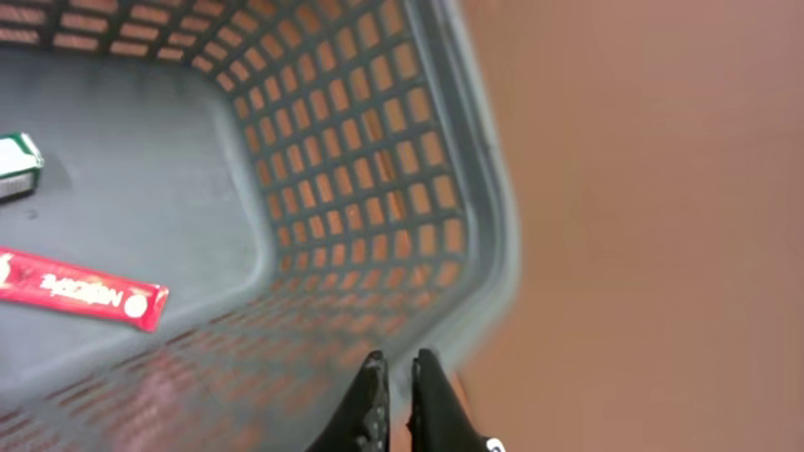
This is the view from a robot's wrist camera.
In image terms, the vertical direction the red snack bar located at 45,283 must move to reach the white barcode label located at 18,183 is up.
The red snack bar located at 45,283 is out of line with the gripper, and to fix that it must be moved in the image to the right.
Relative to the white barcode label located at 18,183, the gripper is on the right.
